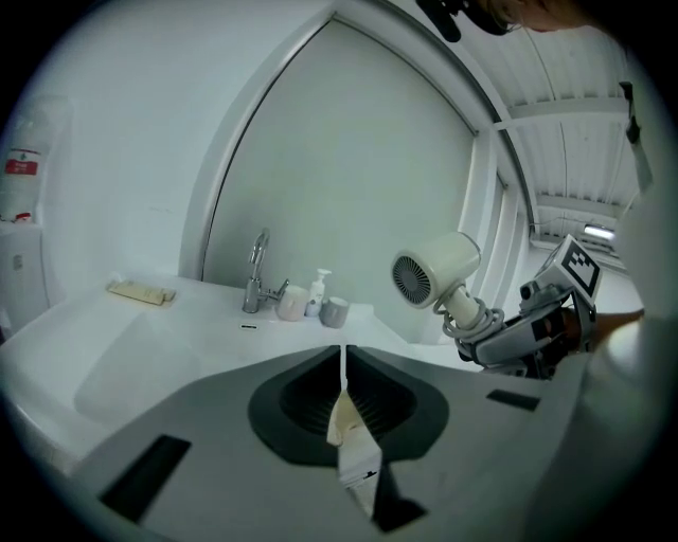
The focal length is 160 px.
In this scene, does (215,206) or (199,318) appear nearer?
(199,318)

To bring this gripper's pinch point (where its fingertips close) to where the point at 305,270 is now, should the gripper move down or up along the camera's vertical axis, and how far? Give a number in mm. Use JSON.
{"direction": "up", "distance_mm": 49}

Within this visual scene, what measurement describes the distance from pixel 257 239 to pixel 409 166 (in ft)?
3.093

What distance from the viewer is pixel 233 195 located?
52.1 centimetres

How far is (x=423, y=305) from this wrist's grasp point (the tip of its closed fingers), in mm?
100

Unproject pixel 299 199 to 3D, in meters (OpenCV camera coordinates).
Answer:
(-0.179, -0.296, 0.628)

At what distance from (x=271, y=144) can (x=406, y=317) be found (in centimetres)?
126.8

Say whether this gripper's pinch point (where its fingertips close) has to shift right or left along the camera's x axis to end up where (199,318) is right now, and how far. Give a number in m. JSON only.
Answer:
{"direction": "left", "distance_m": 0.391}

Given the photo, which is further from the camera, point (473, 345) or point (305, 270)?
point (305, 270)

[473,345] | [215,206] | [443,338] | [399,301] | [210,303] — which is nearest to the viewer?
[473,345]

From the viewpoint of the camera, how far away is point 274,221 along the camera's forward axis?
611mm

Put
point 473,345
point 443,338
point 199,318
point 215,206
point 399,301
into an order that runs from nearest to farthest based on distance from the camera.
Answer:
point 473,345
point 199,318
point 215,206
point 399,301
point 443,338

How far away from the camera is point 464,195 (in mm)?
1103

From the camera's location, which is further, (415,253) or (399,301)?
(399,301)

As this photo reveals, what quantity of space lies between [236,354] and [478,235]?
161.6 cm

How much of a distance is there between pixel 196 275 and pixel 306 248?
47.0cm

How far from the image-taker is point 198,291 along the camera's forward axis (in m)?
0.395

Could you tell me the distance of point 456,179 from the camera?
3.337 feet

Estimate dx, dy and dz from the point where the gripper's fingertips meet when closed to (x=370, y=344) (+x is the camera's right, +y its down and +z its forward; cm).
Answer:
(8.7, 19.9, 39.2)

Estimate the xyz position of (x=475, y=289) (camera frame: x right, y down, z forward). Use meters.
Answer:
(1.181, 0.178, 1.172)

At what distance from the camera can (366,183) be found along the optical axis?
2.401ft

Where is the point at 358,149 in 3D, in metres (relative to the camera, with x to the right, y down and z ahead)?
(0.082, -0.590, 0.675)

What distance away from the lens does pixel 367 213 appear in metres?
0.770

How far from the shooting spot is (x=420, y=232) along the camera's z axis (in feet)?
3.121

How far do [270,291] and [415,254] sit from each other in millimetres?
433

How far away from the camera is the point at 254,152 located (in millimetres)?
509

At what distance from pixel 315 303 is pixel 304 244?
0.285 meters
